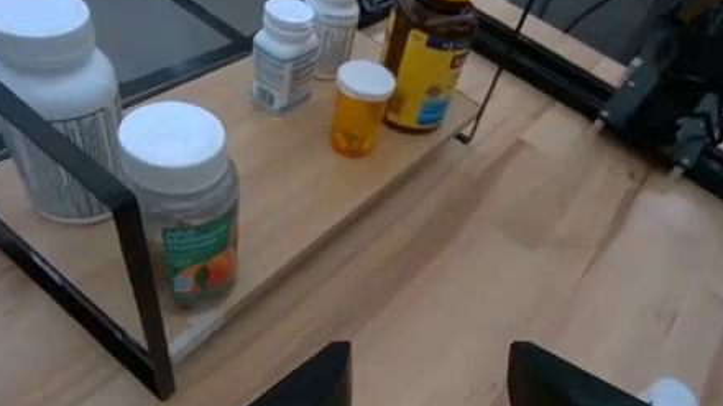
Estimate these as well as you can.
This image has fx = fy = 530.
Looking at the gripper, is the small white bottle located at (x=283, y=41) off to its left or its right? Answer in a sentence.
In the photo, the small white bottle located at (x=283, y=41) is found to the left of the gripper.
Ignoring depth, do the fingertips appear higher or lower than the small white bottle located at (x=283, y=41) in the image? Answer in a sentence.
The fingertips are lower in the image.
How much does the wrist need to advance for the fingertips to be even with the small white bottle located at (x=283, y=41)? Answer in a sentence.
Measured along the approach axis, the fingertips are short of the small white bottle located at (x=283, y=41) by 35.9 cm.
